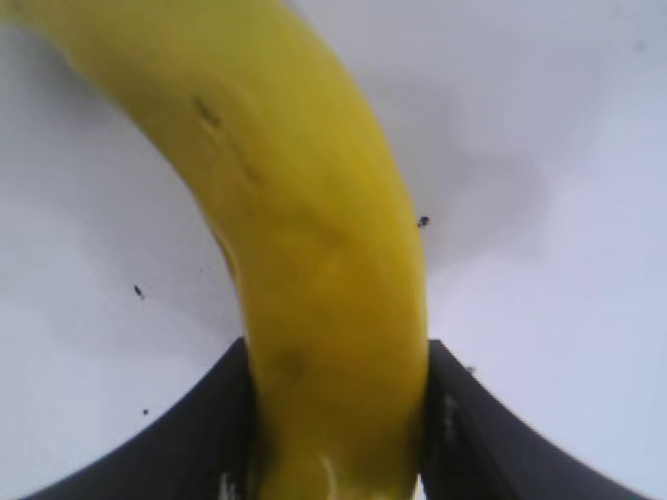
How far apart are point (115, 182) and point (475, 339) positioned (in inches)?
3.96

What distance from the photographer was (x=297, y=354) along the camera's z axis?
9.4 cm

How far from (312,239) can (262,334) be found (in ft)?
0.064

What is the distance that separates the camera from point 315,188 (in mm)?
90

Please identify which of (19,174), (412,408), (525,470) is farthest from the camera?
(19,174)

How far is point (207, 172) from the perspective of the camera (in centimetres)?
9.0

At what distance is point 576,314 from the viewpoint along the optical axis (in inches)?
5.74

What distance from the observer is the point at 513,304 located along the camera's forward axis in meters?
0.143

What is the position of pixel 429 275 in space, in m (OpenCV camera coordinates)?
(0.024, 0.010, 0.139)

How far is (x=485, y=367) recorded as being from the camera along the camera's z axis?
147mm

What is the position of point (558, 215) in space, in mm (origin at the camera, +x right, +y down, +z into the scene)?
(57, -6, 138)

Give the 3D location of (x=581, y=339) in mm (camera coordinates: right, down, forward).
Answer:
(67, 28, 148)

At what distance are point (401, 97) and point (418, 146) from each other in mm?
12

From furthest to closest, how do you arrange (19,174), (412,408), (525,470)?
(19,174), (412,408), (525,470)

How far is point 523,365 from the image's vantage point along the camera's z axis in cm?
14.8

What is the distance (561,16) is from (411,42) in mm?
36

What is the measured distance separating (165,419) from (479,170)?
9.2cm

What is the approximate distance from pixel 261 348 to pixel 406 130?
65 millimetres

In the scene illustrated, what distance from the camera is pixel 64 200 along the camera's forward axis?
0.127 meters

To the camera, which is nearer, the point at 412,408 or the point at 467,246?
the point at 412,408

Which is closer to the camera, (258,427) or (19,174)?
(258,427)

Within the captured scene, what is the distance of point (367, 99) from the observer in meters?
0.127
